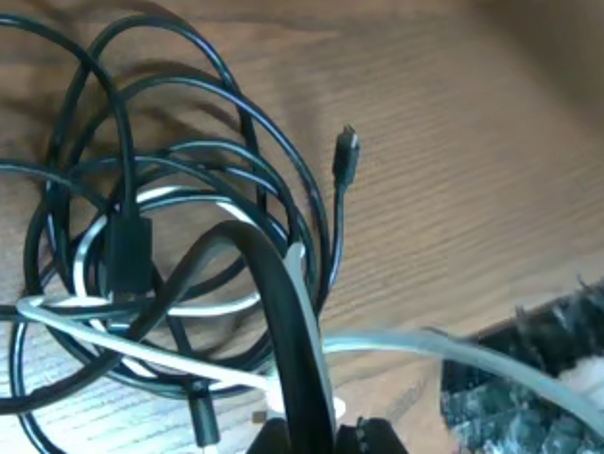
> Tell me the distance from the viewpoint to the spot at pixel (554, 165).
Roughly 38.4 centimetres.
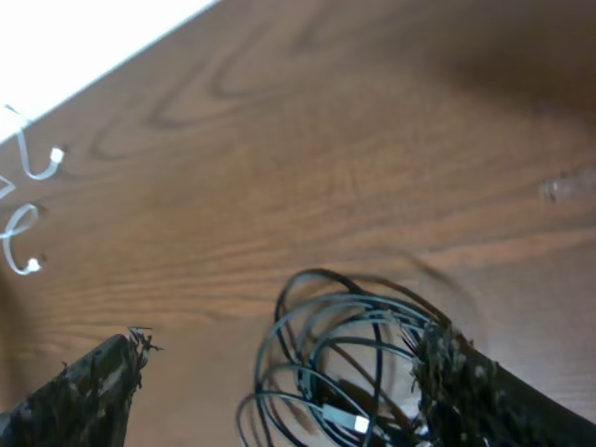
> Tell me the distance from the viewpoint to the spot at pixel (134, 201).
Roughly 46.7 centimetres.
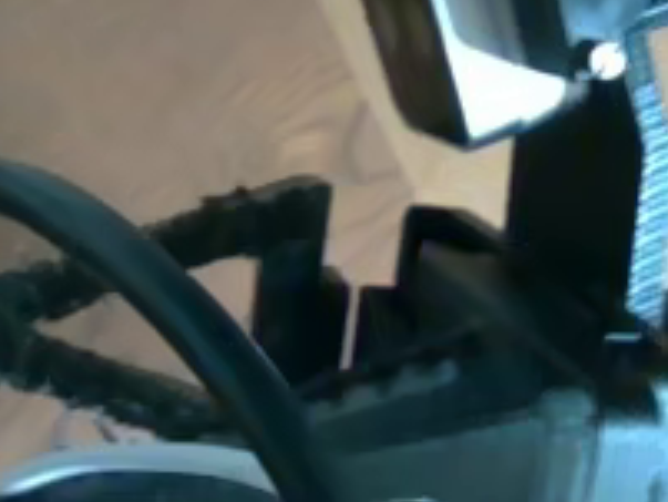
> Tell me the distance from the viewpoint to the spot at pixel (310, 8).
Roughly 84.1 centimetres.
